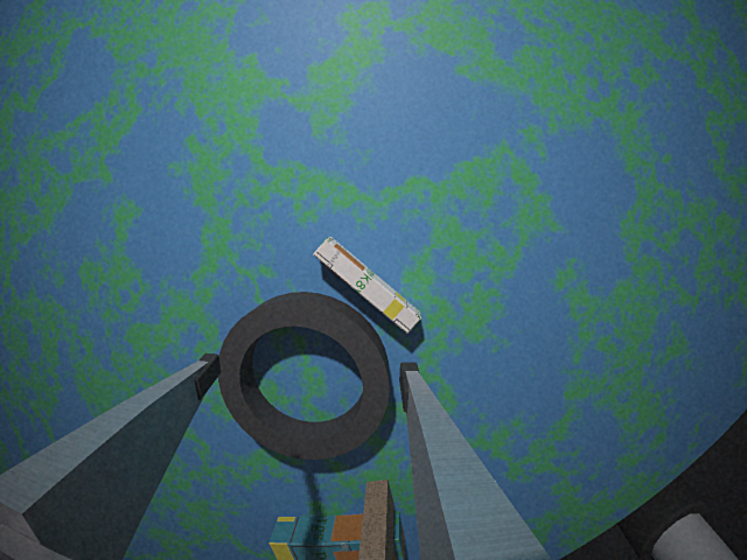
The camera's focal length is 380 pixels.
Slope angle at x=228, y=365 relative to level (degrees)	0°
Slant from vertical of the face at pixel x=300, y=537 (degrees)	1°
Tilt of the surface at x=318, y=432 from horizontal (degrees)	90°
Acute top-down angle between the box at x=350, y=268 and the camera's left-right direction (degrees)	40°
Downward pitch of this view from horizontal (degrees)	80°
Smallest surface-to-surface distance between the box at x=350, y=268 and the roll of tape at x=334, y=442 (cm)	1.3 cm
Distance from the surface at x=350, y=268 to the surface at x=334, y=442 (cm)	10.9 cm
